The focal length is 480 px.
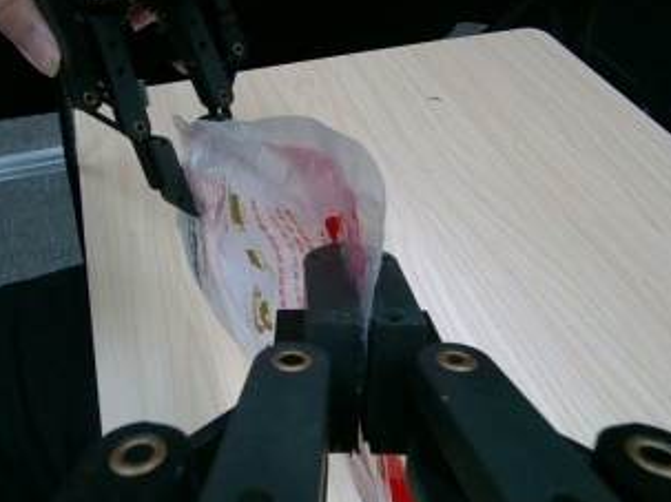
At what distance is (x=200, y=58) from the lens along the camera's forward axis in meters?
0.216

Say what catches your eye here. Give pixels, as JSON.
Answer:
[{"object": "thin film", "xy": [280, 224]}]

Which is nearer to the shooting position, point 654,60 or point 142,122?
point 142,122

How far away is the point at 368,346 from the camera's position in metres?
0.082

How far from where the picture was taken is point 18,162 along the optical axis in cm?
122.0

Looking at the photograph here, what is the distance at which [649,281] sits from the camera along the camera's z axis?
1.353ft

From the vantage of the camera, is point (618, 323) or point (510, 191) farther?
point (510, 191)

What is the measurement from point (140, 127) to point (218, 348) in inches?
7.28

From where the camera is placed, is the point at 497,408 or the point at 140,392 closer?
the point at 497,408

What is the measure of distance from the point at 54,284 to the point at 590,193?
0.516m

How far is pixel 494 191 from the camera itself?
461mm

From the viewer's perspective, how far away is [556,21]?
55.42 inches

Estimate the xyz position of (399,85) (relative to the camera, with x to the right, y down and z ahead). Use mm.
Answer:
(72, -189, 553)

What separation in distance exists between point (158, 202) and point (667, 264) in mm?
442

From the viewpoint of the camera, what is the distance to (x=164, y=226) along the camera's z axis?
1.322 ft

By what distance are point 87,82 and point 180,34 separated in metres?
0.048

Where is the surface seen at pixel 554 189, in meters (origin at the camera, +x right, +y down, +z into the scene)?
(0.207, -0.059, 0.469)

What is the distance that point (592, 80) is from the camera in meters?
0.587
